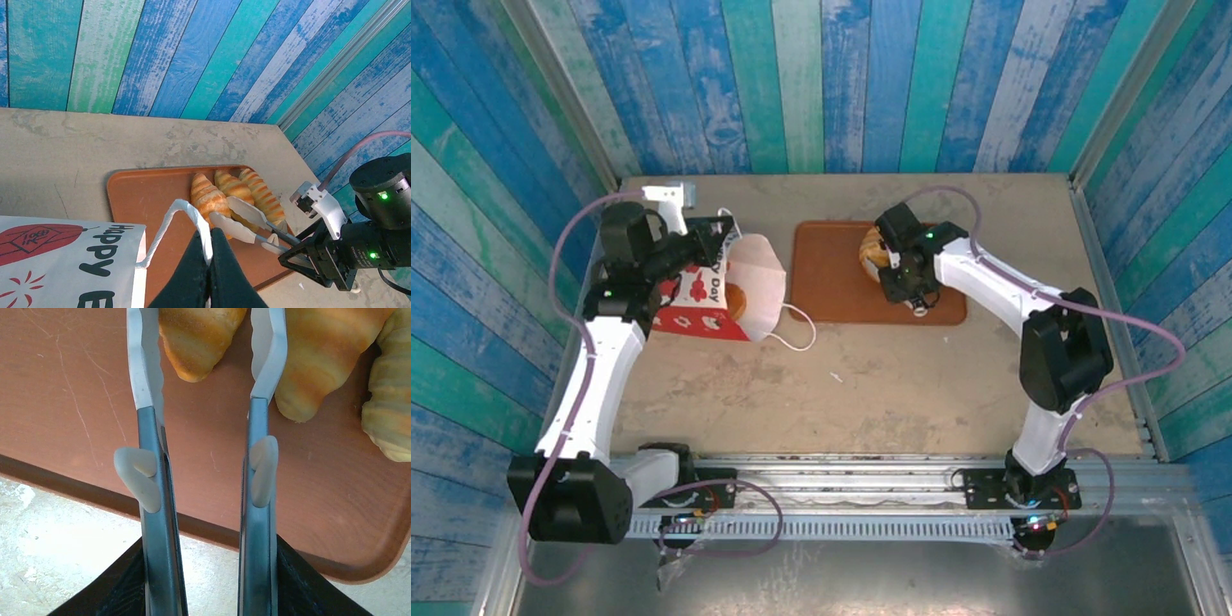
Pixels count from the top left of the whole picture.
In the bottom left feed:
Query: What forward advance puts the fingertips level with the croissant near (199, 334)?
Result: The croissant near (199, 334) is 8.6 centimetres ahead.
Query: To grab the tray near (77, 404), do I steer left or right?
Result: Left for the tray near (77, 404).
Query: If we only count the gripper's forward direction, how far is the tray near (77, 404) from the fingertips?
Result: Approx. 9.8 centimetres.
